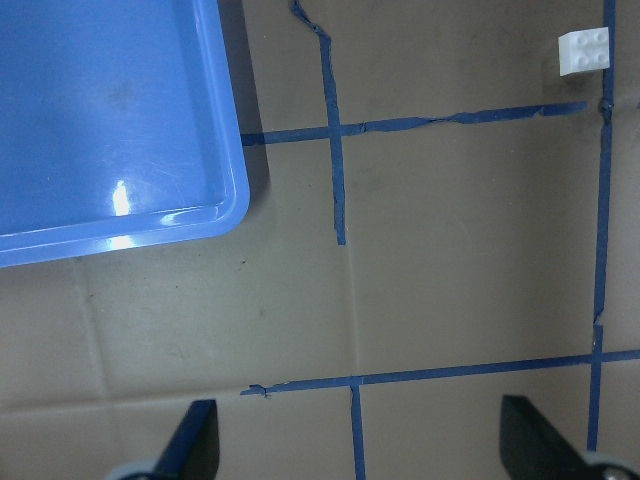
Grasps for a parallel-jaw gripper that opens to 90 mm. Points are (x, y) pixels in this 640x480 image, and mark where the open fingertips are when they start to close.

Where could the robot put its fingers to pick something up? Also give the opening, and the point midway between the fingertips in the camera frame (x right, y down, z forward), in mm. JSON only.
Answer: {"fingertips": [[547, 57], [611, 48]], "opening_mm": 54, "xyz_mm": [211, -153, 383]}

